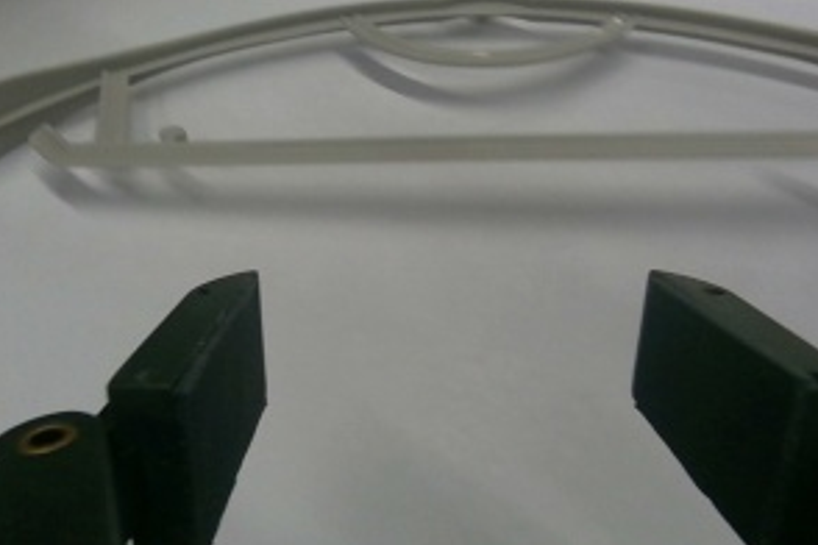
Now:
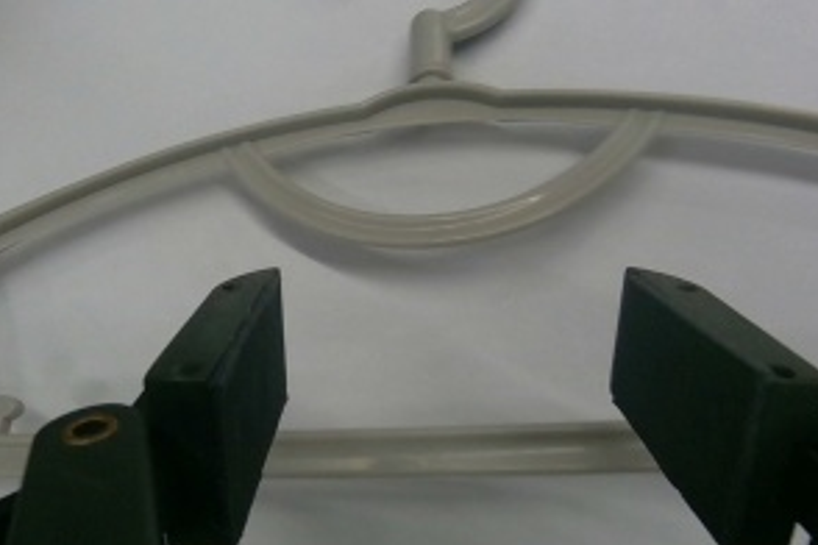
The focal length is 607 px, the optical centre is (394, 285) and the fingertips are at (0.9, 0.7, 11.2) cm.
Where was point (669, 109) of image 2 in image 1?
[643, 13]
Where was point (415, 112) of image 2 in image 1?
[476, 7]
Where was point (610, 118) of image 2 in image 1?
[605, 16]
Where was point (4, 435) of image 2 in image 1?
[178, 142]
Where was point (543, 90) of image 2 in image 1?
out of view
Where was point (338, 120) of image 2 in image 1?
[423, 6]
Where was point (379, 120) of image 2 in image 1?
[451, 10]
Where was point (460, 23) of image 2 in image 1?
out of view
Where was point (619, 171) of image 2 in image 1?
[610, 40]
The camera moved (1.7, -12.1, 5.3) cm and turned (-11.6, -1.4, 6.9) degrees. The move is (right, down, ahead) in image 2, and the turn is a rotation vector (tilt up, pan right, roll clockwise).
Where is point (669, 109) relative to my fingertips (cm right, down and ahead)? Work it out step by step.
Same point in image 1: (643, 13)
Lens distortion: small
Without the rotation = (643, 13) rotated by (11.6, 1.4, -6.9) degrees = (647, -191)
Disparity in y = -191 - 109 = -300 px
Pixels from centre = -191 - 285 = -476 px
Depth = (focal length × move down - pixels from centre × move ahead) / disparity = (607 × (-12.1) - (-476) × 5.3) / (-300) = (-7344.7 - (-2522.8)) / (-300) = -4821.9 / (-300) = 16.1 cm
Right of the camera = (x - centre x) × depth / focal length = (669 - 394) × 16.1 / 607 = 7.3 cm
Down from the camera = (y - centre y) × depth / focal length = (109 - 285) × 16.1 / 607 = -4.7 cm
Offset = (right, down, depth) - fingertips = (7.3, -4.7, 16.1) - (0.9, 0.7, 11.2) = (6.4, -5.4, 4.9) cm
Between the fingers? no
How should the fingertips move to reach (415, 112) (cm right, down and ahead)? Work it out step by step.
Same point in image 1: (476, 7)
Lens distortion: small
Without the rotation = (476, 7) rotated by (11.6, 1.4, -6.9) degrees = (456, -171)
Disparity in y = -171 - 112 = -283 px
Pixels from centre = -171 - 285 = -456 px
Depth = (focal length × move down - pixels from centre × move ahead) / disparity = (607 × (-12.1) - (-456) × 5.3) / (-283) = (-7344.7 - (-2416.8)) / (-283) = -4927.9 / (-283) = 17.4 cm
Right of the camera = (x - centre x) × depth / focal length = (415 - 394) × 17.4 / 607 = 0.6 cm
Down from the camera = (y - centre y) × depth / focal length = (112 - 285) × 17.4 / 607 = -5.0 cm
Offset = (right, down, depth) - fingertips = (0.6, -5.0, 17.4) - (0.9, 0.7, 11.2) = (-0.3, -5.7, 6.2) cm
Between the fingers? no
